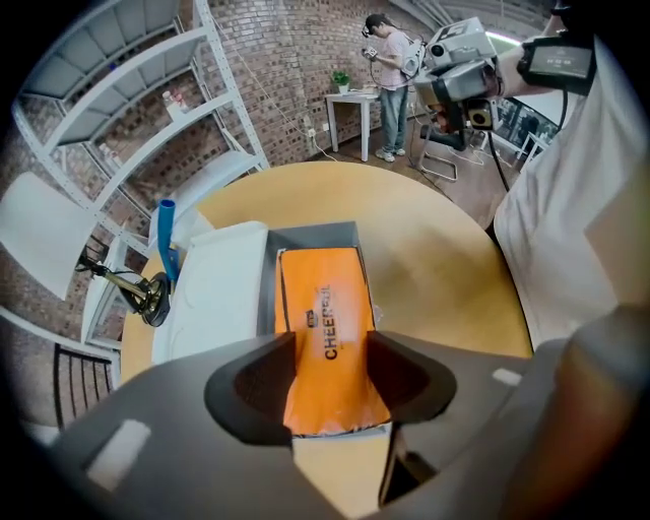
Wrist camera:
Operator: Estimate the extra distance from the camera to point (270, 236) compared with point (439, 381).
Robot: approx. 169 mm
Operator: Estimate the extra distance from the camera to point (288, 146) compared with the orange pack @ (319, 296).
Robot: approx. 1336 mm
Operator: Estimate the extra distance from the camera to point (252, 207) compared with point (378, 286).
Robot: approx. 127 mm
